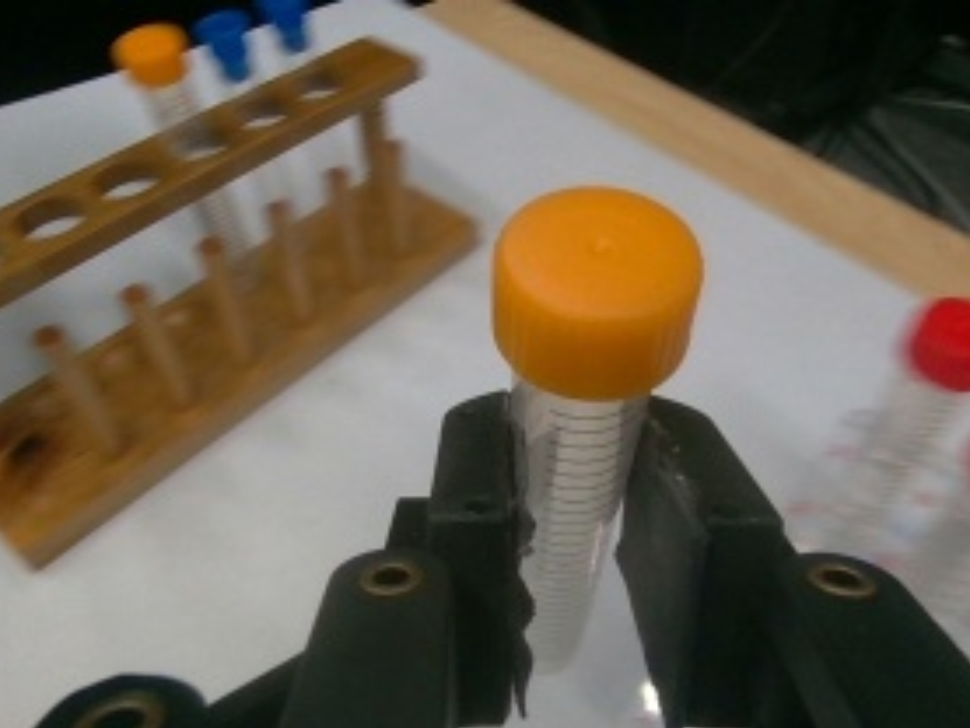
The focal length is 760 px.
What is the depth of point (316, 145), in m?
0.438
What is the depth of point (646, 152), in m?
0.440
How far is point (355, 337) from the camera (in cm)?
33.9
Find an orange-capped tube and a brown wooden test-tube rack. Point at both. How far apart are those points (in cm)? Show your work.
Orange-capped tube: at (597, 260), depth ≈ 6.7 cm
Brown wooden test-tube rack: at (50, 456), depth ≈ 27.6 cm
Difference across the image ≈ 17.3 cm
Depth difference = 27.6 − 6.7 = 20.9 cm
Total distance = √(difference across the image² + depth difference²) = √(17.3² + 20.9²) = 27.1 cm
